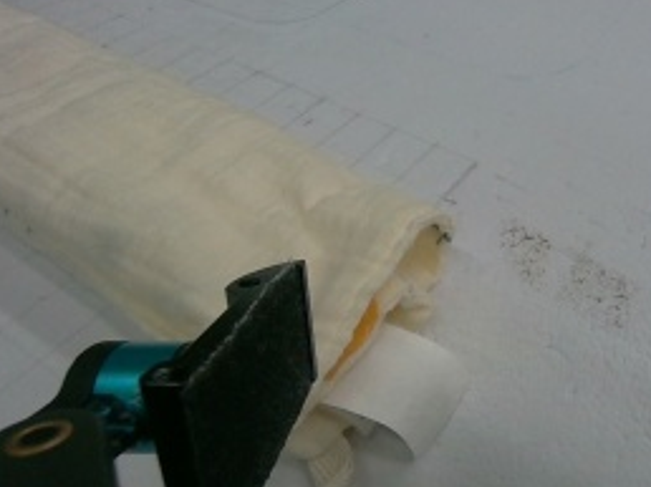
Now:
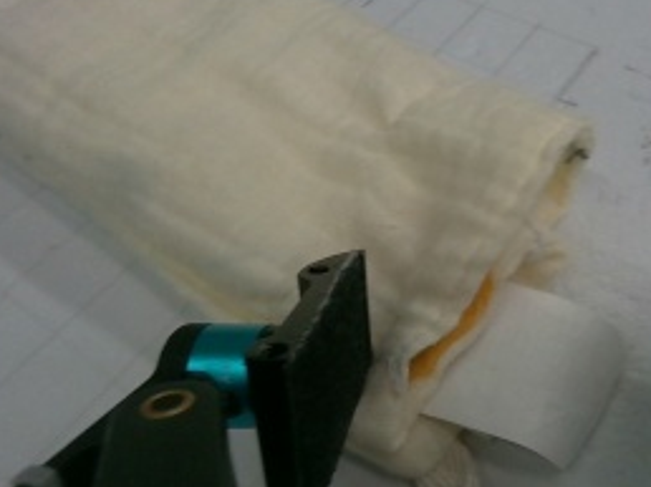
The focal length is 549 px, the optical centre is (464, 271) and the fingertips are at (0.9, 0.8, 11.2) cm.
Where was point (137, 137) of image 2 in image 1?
[120, 215]
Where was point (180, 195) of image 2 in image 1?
[145, 251]
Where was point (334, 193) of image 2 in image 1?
[260, 252]
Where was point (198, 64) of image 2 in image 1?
[171, 169]
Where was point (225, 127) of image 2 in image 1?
[188, 212]
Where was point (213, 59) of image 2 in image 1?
[182, 166]
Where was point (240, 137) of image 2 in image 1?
[199, 219]
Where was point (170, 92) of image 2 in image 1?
[148, 187]
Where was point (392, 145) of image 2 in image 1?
[306, 224]
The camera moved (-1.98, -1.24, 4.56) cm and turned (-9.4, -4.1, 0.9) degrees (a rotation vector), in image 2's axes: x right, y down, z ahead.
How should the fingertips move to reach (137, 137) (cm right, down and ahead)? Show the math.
Match in image 1: (120, 215)
Lens distortion: small
Corrected for the turn = (120, 215) rotated by (9.4, 4.1, -0.9) degrees = (162, 131)
Disparity in x = 162 - 137 = 25 px
Pixels from centre = 162 - 464 = -302 px
Depth = (focal length · move right - pixels from centre · move ahead) / disparity = (549 · (-1.98) - (-302) · 4.56) / 25 = (-1087.02 - (-1377.12)) / 25 = 290.1 / 25 = 11.6 cm
Right of the camera = (x - centre x) · depth / focal length = (137 - 464) · 11.6 / 549 = -6.9 cm
Down from the camera = (y - centre y) · depth / focal length = (137 - 271) · 11.6 / 549 = -2.8 cm
Offset = (right, down, depth) - fingertips = (-6.9, -2.8, 11.6) - (0.9, 0.8, 11.2) = (-7.8, -3.6, 0.4) cm
If I closed now, would that point be between the fingertips? no
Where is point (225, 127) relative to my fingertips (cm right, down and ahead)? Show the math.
Match in image 1: (188, 212)
Lens distortion: small
Corrected for the turn = (188, 212) rotated by (9.4, 4.1, -0.9) degrees = (227, 126)
Disparity in x = 227 - 225 = 2 px, too small to triangulate
Depth by eye ≈ 12.7 cm
Right of the camera = (x - centre x) · depth / focal length = (225 - 464) · 12.7 / 549 = -5.5 cm
Down from the camera = (y - centre y) · depth / focal length = (127 - 271) · 12.7 / 549 = -3.3 cm
Offset = (right, down, depth) - fingertips = (-5.5, -3.3, 12.7) - (0.9, 0.8, 11.2) = (-6.4, -4.1, 1.5) cm
If I closed now, would that point be between the fingertips? no
